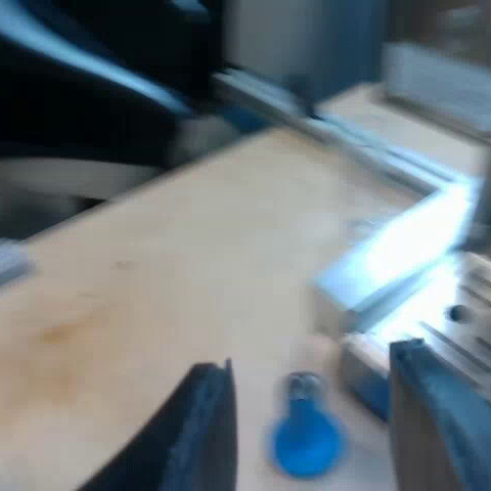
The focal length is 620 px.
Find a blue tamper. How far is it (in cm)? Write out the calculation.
Position in the image: (308, 437)
Endpoints: (281, 419), (342, 434)
Span in pixels = √((342 - 281)² + (434 - 419)²) = 63 px
Real span ≈ 4.4 cm
Depth = focal length × real span / span in pixels = 620 × 4.4 / 63 = 43.3 cm
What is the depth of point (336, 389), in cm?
46.9
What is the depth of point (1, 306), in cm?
56.7
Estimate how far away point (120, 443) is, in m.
0.449
